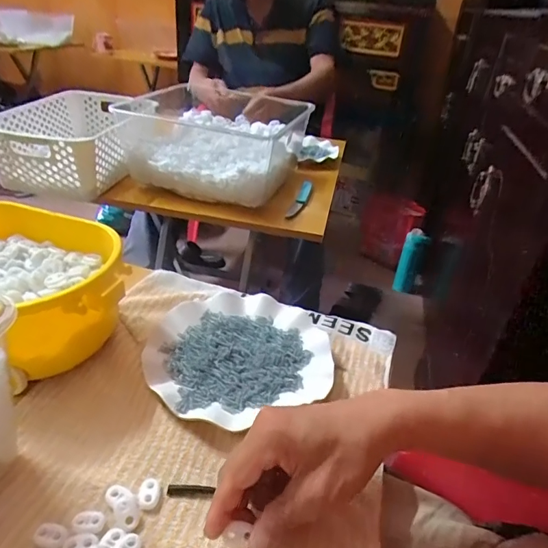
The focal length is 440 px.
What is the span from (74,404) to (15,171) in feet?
1.68

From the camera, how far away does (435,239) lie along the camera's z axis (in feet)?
4.65

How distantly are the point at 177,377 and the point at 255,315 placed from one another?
0.12 meters

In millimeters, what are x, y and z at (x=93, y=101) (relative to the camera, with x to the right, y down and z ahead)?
(-387, -371, 948)

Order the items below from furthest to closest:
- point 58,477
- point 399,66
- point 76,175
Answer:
point 399,66 → point 76,175 → point 58,477

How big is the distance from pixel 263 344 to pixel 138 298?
177mm

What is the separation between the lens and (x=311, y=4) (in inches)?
57.95

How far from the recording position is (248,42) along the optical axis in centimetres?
140.5

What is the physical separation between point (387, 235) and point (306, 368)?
129.2 cm

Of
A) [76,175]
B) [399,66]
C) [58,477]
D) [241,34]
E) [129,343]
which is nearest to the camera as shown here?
[58,477]

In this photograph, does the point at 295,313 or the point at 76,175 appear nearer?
the point at 295,313

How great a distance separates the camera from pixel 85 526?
0.31 meters

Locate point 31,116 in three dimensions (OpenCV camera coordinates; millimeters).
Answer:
(-456, -295, 829)

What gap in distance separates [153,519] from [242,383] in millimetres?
134

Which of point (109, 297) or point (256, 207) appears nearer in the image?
point (109, 297)

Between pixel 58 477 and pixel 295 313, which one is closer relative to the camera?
pixel 58 477

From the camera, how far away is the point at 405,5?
1.43 meters

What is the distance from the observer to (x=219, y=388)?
409 mm

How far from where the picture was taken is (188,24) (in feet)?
5.28

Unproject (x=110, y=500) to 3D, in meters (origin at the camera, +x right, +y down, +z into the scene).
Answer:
(-0.119, 0.165, 0.322)

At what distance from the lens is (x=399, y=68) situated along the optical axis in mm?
1622

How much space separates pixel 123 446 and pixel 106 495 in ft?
0.15

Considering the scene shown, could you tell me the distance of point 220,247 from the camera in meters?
1.59
